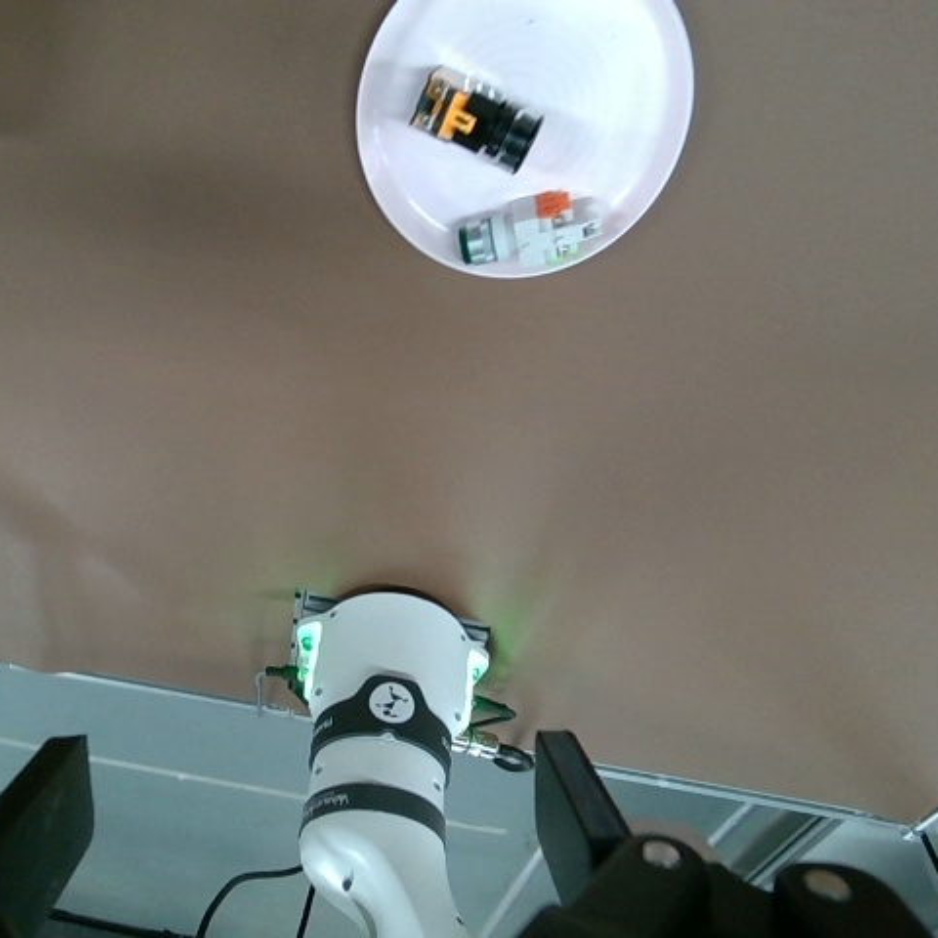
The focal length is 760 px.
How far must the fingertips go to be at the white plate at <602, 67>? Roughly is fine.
Approx. 40 centimetres
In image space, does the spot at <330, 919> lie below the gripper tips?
Yes
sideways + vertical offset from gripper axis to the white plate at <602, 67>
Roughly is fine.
15 centimetres to the right / 25 centimetres up
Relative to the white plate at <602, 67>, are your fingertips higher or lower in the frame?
Lower
